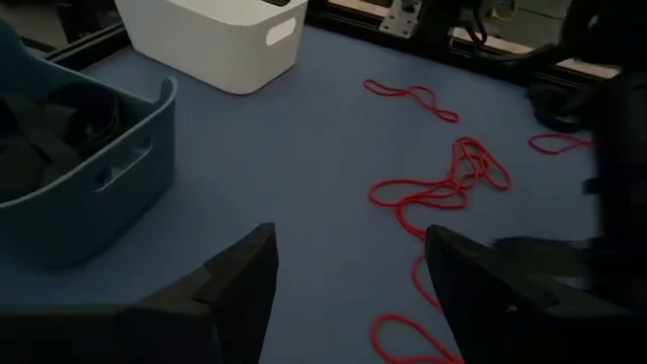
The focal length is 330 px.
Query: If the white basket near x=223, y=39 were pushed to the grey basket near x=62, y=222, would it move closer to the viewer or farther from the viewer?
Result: closer
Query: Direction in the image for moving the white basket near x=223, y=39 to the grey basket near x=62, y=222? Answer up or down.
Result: down
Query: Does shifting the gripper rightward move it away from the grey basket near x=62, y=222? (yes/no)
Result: yes
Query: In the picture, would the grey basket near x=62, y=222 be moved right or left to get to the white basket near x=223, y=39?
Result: right
